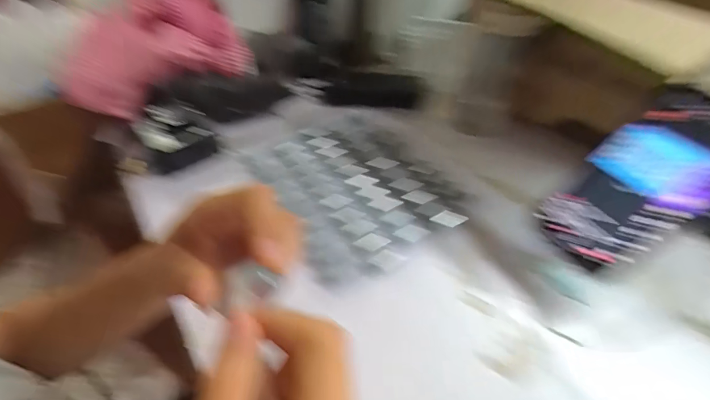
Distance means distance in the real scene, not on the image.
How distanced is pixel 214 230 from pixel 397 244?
0.22m

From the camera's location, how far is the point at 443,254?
35.2 centimetres

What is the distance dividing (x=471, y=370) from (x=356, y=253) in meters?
0.14

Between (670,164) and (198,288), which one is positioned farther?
(670,164)

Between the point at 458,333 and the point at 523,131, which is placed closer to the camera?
the point at 458,333

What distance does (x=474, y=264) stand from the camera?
13.83 inches

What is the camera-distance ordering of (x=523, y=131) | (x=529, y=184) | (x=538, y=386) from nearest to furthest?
(x=538, y=386)
(x=529, y=184)
(x=523, y=131)

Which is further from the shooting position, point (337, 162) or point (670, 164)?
point (337, 162)

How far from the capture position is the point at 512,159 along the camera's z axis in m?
0.46

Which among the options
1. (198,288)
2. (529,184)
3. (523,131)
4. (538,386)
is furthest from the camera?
(523,131)

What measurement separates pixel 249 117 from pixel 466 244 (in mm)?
354

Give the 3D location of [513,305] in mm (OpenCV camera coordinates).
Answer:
(150, 100, 326)

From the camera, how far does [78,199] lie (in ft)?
1.75

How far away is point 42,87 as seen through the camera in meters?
0.46

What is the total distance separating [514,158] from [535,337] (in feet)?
0.79

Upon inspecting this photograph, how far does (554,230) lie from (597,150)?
0.275ft

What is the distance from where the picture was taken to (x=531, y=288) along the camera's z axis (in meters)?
0.34

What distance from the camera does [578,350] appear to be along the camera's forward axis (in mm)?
293

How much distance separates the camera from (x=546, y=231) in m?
0.34

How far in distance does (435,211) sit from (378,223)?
2.71 inches

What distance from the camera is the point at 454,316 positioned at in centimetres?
31.6

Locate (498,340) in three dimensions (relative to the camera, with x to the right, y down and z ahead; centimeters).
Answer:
(12.6, 12.3, 30.3)

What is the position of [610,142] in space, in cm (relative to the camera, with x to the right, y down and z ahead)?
(23.5, -5.3, 31.7)
